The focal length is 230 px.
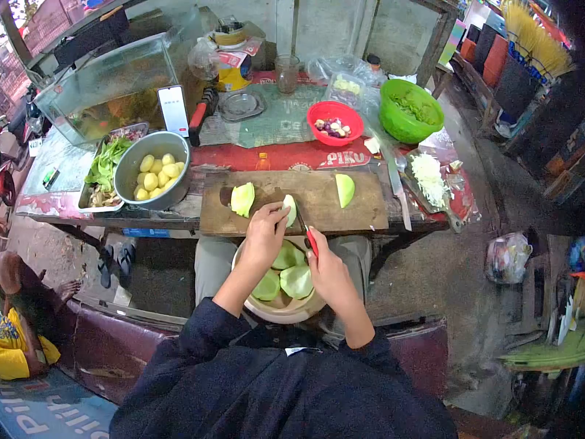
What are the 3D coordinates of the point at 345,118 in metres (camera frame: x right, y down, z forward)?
(0.156, -0.290, 0.593)

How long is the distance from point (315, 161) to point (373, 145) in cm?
17.8

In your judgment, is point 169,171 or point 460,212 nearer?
point 169,171

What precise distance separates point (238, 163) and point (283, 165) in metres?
0.116

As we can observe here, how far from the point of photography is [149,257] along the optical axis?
106.0cm

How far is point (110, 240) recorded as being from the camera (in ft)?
3.505

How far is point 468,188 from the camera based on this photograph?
1.916 ft

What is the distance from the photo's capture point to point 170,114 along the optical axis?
0.494 metres

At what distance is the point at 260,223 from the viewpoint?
0.393 metres

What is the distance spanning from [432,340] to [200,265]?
2.539 feet

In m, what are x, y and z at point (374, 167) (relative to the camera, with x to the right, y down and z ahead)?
(0.225, -0.138, 0.576)

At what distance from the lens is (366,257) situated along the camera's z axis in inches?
20.37

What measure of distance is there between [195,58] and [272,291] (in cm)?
67.4

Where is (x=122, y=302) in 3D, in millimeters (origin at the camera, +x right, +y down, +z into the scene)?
(-960, 488, 953)

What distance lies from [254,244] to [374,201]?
29.6cm

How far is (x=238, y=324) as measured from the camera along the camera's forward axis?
376 mm

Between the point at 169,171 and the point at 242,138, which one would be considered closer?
the point at 169,171

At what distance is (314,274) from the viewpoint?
0.392 m

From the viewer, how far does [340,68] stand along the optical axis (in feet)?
2.164

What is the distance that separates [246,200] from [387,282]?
0.980m
